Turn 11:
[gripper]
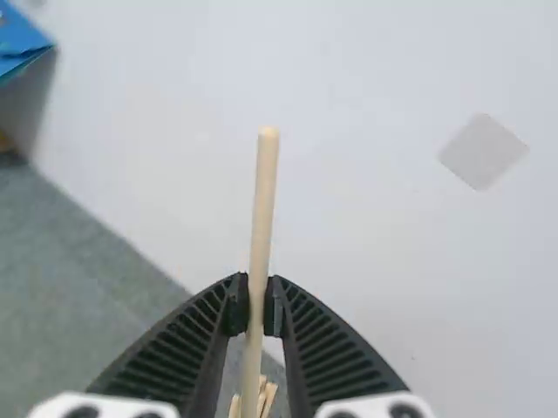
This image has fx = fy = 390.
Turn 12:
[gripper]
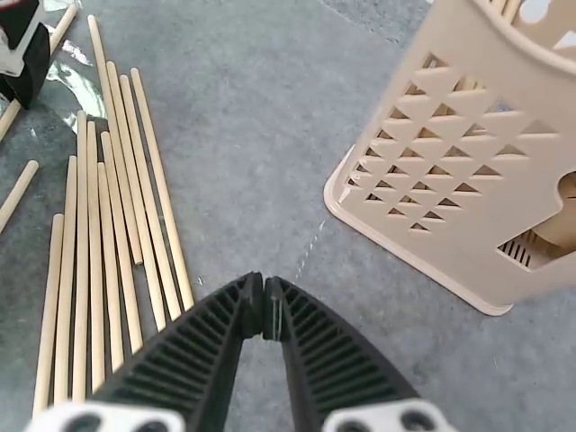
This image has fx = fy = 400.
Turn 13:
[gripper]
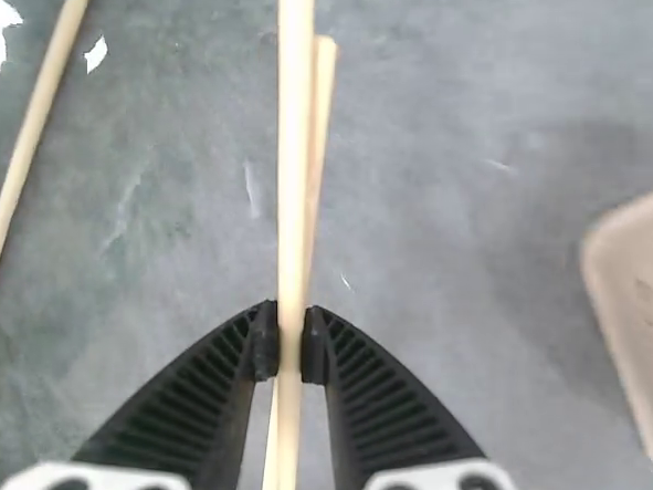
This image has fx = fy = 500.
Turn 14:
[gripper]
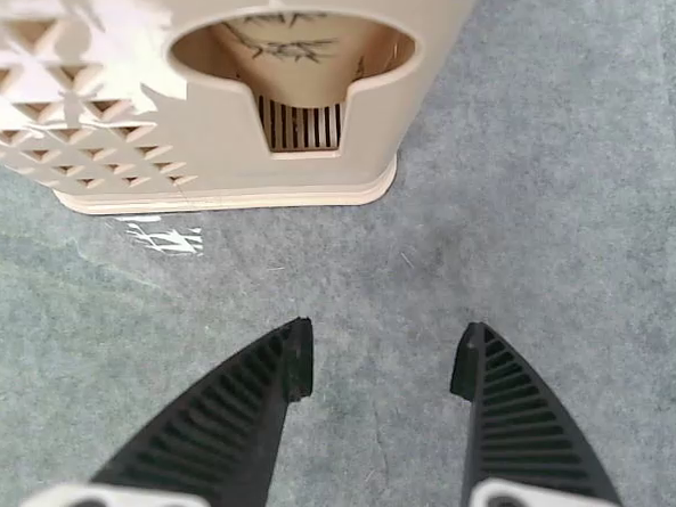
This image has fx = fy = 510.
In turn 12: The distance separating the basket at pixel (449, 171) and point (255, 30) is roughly 22cm.
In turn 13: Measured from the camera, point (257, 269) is 20cm away.
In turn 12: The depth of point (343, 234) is 27cm.
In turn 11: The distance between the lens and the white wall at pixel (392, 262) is 45cm.
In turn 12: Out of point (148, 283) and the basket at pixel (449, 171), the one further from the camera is point (148, 283).
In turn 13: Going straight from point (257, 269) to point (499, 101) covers 11cm.
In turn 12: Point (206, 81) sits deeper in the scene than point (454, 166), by 11cm.
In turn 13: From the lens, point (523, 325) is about 21cm away.
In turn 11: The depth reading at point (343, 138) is 42cm.
